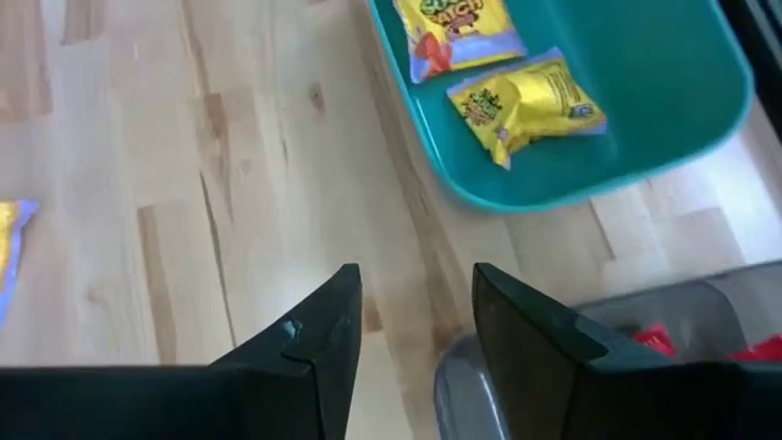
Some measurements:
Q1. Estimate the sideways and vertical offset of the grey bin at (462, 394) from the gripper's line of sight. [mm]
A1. To center the grey bin at (462, 394) on the tool axis, the gripper moves 31 millimetres right and 115 millimetres down.

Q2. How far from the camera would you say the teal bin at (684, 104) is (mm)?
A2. Seen from the camera, the teal bin at (684, 104) lies at a depth of 195 millimetres.

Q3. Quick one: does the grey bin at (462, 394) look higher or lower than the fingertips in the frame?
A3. The grey bin at (462, 394) is lower in the frame.

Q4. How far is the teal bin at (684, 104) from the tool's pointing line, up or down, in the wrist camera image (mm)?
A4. In end-effector coordinates, the vertical delta from the gripper's pointing axis to the teal bin at (684, 104) is 40 millimetres up.

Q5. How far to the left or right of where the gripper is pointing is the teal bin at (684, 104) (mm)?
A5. The arm's lateral step to align the jaws with the teal bin at (684, 104) is 137 millimetres right.

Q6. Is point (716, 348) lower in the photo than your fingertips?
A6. Yes.

